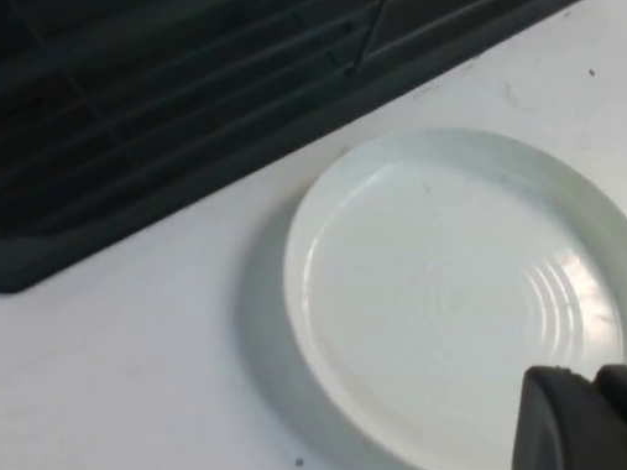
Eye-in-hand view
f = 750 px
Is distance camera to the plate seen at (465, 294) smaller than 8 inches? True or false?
False
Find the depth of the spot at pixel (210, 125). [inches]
Roughly 15.2 inches
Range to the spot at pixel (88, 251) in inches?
Roughly 13.9 inches
